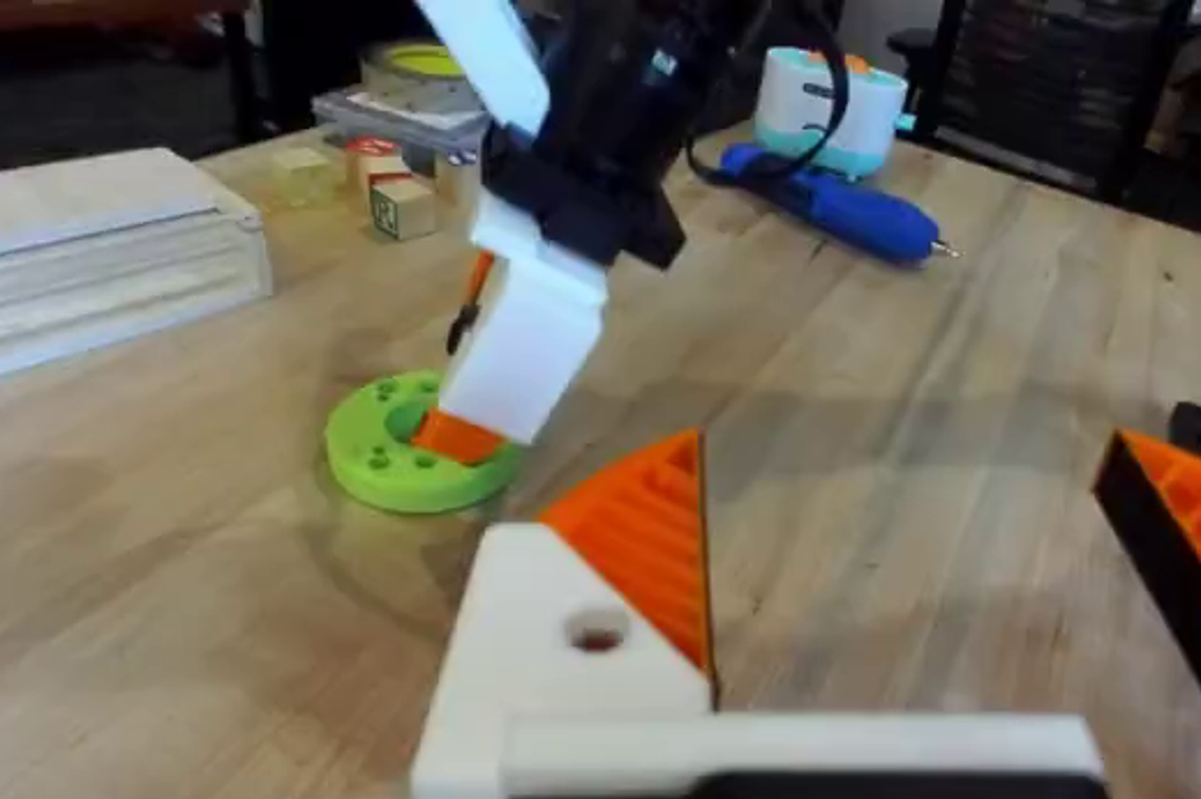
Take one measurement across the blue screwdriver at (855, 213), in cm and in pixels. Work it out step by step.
True size ≈ 21.4 cm
Endpoints: (724, 157), (953, 255)
Size in pixels = √((953 − 724)² + (255 − 157)²) = 249 px
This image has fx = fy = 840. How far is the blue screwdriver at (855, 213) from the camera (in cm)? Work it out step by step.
Distance = focal length × true size / size in pixels = 840 × 21.4 / 249 = 72.2 cm
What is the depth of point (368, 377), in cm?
45.1
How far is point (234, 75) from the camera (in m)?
2.417
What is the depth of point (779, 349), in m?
0.542
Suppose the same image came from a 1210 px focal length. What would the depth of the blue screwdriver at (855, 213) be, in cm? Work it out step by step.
Distance = focal length × true size / size in pixels = 1210 × 21.4 / 249 = 104.0 cm
